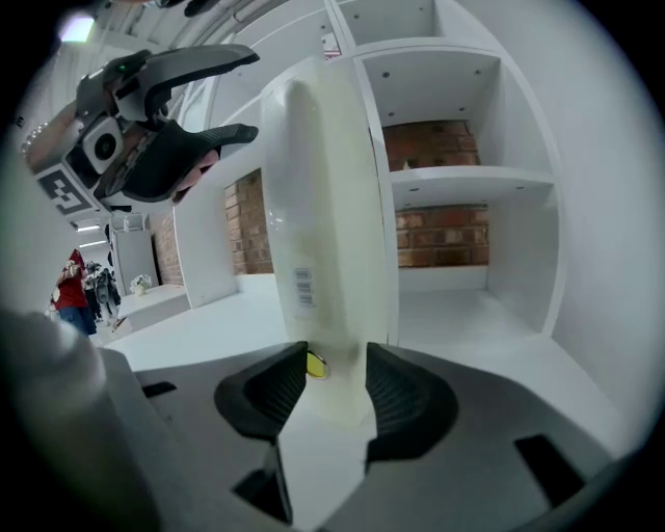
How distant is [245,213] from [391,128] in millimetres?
685

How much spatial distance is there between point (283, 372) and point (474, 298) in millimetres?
417

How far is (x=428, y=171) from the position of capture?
15.5 centimetres

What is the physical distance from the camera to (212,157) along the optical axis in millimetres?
99

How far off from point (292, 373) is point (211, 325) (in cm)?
41.9

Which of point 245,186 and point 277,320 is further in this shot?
point 245,186

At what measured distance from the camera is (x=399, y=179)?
0.169 metres

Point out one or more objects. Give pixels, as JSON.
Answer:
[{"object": "small barcode label", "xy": [301, 289]}]

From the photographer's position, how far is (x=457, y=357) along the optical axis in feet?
0.535

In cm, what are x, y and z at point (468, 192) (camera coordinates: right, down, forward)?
(23.9, -13.4, 21.8)

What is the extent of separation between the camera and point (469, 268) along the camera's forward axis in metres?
0.334

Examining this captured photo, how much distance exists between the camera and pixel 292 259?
96mm

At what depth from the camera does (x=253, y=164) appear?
1.561 ft

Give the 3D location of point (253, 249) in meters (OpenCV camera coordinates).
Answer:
(-0.387, -0.079, 0.682)

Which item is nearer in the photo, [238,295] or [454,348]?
[454,348]

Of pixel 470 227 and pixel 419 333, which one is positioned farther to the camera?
pixel 470 227

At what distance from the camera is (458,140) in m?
0.327

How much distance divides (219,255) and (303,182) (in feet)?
2.280
